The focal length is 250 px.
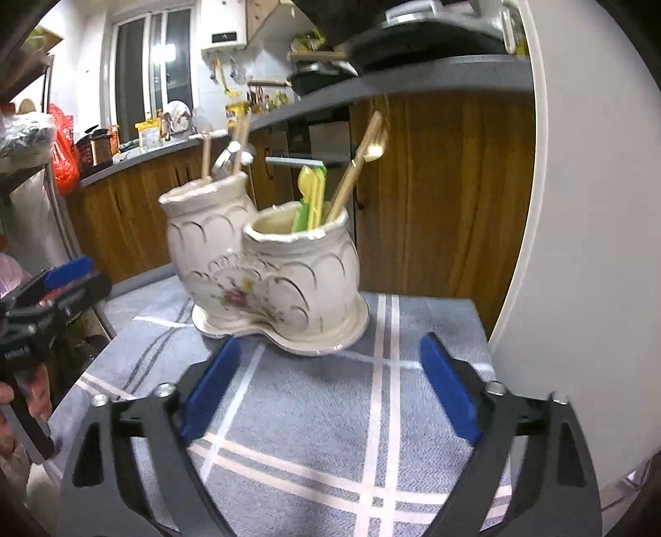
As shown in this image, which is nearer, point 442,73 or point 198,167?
point 442,73

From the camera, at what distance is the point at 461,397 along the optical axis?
0.063 m

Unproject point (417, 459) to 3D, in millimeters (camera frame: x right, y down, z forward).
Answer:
(60, 126, 127)

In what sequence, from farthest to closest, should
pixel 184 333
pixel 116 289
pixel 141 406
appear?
pixel 116 289, pixel 184 333, pixel 141 406

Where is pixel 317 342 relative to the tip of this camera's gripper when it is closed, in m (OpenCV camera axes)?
(-0.010, 0.023, 0.076)

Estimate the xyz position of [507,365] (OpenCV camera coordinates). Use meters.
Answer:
(0.194, 0.102, 0.209)

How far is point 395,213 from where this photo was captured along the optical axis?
483 mm

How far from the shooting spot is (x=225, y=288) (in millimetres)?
195

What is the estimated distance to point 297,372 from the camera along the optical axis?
8.18 inches

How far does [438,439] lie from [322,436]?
8.4 centimetres

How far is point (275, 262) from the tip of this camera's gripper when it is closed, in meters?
0.069

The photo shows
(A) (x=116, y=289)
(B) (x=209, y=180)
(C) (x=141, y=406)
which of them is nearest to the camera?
(C) (x=141, y=406)

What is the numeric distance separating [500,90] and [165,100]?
2.238 m

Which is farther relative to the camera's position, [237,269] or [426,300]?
[426,300]

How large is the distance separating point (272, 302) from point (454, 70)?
354 mm

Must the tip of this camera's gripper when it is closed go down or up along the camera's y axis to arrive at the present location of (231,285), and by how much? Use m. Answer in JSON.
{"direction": "up", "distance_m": 0.025}

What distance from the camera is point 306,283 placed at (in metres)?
0.171

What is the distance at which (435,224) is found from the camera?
400 millimetres

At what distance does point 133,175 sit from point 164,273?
65.6 cm

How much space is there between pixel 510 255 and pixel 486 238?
0.148ft

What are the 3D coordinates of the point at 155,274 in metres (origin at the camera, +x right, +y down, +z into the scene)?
(-1.099, 0.021, 1.355)

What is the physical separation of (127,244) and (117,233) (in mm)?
102

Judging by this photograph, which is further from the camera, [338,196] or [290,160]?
[290,160]

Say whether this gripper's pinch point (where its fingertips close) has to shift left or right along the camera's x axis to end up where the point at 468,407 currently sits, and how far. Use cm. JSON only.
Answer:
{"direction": "right", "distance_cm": 4.0}

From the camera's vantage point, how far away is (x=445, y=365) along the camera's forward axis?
0.077 m

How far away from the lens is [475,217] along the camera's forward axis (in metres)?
0.324

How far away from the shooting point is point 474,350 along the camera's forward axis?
20.1cm
